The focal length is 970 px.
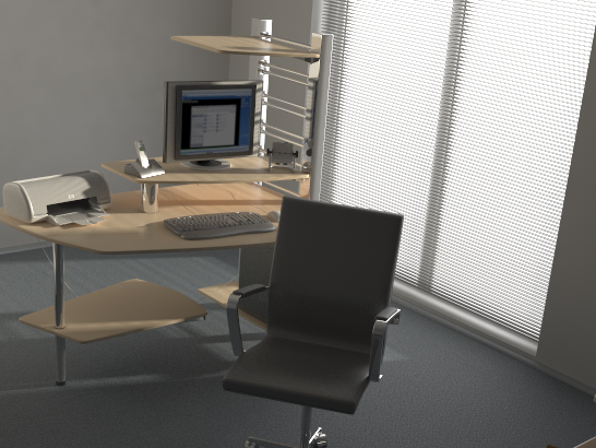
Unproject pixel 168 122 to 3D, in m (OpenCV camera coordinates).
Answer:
(-0.59, -0.46, 4.59)

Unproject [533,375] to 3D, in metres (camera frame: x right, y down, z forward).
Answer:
(1.21, 0.78, 4.87)

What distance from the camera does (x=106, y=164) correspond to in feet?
15.4

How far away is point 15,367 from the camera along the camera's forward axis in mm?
4579

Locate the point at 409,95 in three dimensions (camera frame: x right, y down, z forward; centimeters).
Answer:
(64, -73, 553)

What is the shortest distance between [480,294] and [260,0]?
2.42 metres

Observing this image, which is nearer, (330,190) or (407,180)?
(407,180)

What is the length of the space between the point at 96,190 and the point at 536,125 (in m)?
2.24

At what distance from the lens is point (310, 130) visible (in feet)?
15.8

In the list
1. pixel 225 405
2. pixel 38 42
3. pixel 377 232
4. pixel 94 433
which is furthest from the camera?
pixel 38 42

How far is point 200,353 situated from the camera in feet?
15.9

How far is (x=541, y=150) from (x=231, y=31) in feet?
8.45

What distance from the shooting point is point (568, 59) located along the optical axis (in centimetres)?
468

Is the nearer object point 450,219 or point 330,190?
point 450,219

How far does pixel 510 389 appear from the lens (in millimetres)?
4697

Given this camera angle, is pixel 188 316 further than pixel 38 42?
No

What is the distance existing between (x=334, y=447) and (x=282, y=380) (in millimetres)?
767

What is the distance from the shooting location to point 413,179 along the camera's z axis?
559cm

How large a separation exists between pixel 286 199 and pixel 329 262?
0.99ft

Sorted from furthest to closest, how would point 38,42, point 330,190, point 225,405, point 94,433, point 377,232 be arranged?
point 330,190, point 38,42, point 225,405, point 94,433, point 377,232

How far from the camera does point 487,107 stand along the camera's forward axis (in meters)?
5.25

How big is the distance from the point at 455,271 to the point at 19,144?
2.65 meters

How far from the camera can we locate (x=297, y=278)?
12.5 ft
